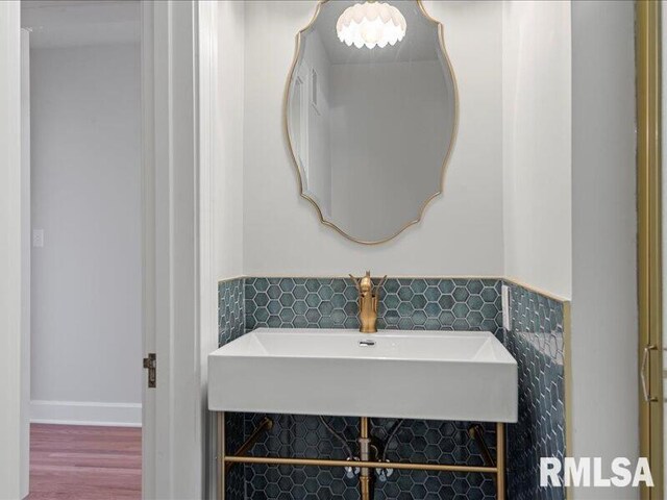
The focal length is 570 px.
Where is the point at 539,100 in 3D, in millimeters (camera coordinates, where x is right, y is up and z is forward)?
(546, 397, 1526)

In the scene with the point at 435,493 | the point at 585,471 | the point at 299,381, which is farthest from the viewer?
the point at 435,493

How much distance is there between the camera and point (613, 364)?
1236mm

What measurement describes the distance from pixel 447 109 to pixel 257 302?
98 centimetres

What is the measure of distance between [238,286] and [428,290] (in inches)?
26.5

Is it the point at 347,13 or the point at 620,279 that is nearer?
the point at 620,279

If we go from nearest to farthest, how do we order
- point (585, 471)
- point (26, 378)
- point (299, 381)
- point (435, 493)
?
point (585, 471)
point (299, 381)
point (435, 493)
point (26, 378)

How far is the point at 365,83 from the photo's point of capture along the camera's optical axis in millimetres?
2086

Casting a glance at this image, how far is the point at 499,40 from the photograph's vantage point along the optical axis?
2029 mm

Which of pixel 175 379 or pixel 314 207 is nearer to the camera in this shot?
pixel 175 379

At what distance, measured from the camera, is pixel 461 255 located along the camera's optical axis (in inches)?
80.2

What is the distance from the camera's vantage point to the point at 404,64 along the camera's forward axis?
207 cm

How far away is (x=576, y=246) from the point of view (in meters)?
1.24

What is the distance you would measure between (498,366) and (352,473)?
786 mm

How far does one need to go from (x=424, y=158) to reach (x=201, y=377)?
3.49 ft

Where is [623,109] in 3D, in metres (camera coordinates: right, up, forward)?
(0.62, 0.30, 1.24)

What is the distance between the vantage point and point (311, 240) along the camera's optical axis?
6.88 ft

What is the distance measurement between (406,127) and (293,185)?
0.46 meters

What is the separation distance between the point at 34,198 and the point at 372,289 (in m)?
2.50

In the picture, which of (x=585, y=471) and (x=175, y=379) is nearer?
(x=585, y=471)

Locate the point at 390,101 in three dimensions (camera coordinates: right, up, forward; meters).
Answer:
(0.21, 0.54, 2.08)

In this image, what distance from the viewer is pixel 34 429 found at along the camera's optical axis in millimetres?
3373

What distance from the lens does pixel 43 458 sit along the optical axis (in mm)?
2926
